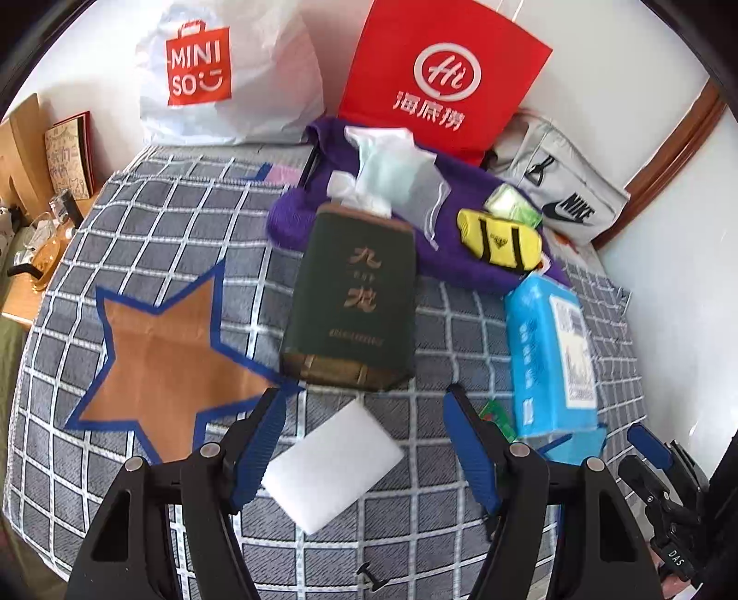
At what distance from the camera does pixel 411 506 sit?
178 millimetres

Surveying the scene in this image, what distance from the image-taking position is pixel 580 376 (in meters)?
0.210

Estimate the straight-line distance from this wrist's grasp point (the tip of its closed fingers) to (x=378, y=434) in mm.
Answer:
49

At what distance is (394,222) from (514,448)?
18.0 centimetres

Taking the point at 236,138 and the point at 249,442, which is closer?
the point at 249,442

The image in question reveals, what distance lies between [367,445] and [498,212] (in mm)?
345

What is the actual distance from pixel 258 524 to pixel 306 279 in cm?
16.5

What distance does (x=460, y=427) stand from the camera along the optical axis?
3.68 inches

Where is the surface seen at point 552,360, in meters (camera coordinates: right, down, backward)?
(0.165, 0.035, -0.208)

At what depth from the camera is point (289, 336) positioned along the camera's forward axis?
15.0 cm

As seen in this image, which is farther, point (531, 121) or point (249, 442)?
point (531, 121)

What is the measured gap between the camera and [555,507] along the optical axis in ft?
0.669

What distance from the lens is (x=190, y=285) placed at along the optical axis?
200 mm

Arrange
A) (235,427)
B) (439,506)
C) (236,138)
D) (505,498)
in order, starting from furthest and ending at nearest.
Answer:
1. (236,138)
2. (439,506)
3. (235,427)
4. (505,498)

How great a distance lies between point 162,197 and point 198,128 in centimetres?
10.0

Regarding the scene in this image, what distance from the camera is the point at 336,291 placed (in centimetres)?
16.6

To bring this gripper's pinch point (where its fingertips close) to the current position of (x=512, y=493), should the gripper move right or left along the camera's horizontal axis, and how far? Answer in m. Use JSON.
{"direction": "right", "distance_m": 0.039}

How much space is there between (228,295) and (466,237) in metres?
0.247

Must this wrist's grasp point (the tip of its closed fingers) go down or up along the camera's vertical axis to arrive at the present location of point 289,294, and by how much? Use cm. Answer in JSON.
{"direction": "up", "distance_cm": 5.6}

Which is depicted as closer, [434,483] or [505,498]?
[505,498]

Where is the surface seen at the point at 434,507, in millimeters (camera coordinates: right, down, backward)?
(54, 145, -181)

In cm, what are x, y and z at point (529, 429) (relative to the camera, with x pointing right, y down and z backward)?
(14.8, 9.8, -21.1)

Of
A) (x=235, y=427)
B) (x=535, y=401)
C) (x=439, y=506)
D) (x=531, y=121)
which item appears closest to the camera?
(x=235, y=427)

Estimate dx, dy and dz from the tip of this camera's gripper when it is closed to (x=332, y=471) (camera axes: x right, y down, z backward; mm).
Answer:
(-18, 52, -16)

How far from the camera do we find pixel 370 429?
0.541ft

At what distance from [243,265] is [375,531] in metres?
0.232

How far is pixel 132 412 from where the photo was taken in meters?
0.145
